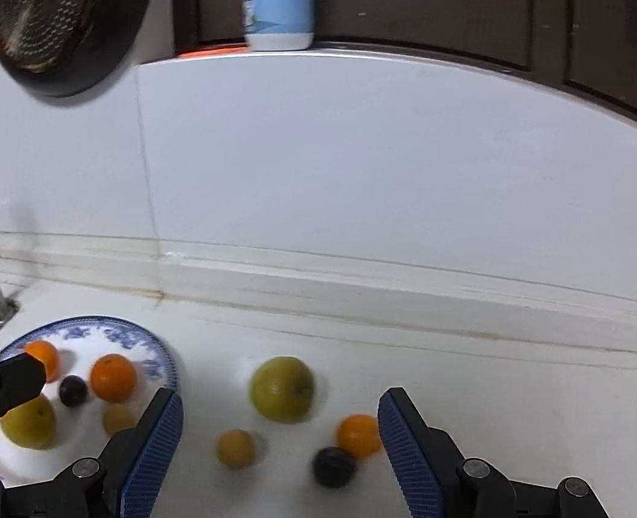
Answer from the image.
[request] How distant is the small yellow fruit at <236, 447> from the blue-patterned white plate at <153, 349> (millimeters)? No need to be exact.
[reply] 134 millimeters
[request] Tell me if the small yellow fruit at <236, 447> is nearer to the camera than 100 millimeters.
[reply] no
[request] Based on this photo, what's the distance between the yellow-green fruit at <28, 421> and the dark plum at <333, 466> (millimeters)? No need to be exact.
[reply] 218 millimeters
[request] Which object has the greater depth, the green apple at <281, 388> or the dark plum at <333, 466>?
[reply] the green apple
